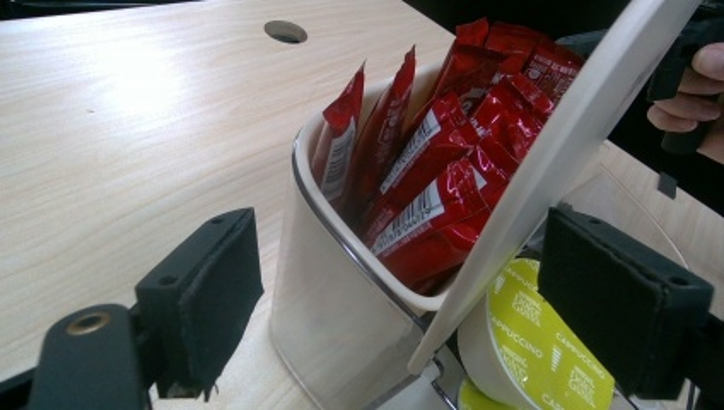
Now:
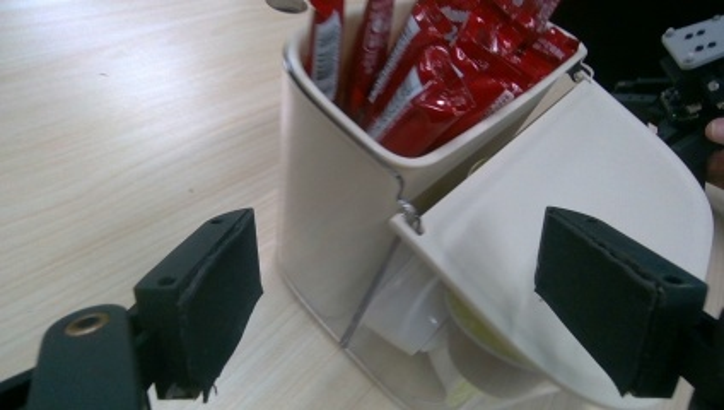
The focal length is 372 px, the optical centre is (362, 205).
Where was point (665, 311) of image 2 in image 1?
on the gripper
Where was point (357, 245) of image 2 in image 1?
[363, 359]
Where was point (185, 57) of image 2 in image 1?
[178, 91]
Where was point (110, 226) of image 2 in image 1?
[89, 289]
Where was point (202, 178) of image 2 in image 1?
[192, 232]
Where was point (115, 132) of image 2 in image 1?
[100, 178]
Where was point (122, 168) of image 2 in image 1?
[106, 220]
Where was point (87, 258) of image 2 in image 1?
hidden
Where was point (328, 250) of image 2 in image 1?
[329, 349]
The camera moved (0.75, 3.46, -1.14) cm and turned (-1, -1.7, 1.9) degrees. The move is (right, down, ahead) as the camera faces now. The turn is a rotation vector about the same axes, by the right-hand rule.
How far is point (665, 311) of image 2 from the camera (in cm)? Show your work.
In image 1: it moves with the camera, so can't triangulate
Depth by eye ≈ 5.9 cm
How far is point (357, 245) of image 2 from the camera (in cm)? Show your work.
In image 1: (363, 359)
Lens distortion: small
With the camera's turn undone = (363, 359) rotated by (1, 1.7, -1.9) degrees = (379, 351)
Shift in y = 351 − 245 = 106 px
Pixels from centre = 351 − 205 = 146 px
Depth = (focal length × move down − pixels from centre × move ahead) / shift = (372 × 3.46 − 146 × (-1.14)) / 106 = (1287.12 − (-166.44)) / 106 = 1453.56 / 106 = 13.7 cm
